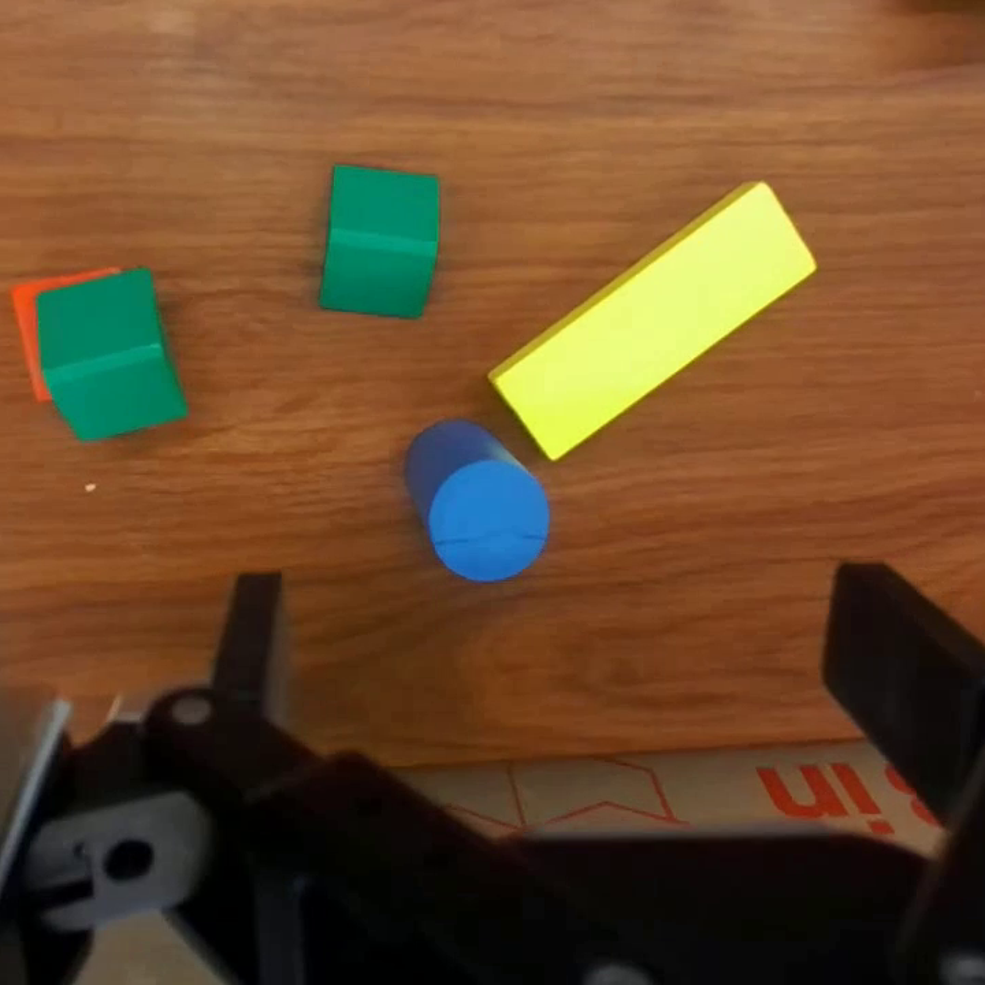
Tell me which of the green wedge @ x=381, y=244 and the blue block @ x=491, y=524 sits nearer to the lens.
The blue block

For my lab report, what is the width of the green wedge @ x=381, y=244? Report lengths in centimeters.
Around 3.0 cm

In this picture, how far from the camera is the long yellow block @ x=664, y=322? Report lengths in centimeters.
Around 28.2 cm

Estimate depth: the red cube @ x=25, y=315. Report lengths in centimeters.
Around 25.9 cm

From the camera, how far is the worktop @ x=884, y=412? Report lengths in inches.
Around 12.3 in

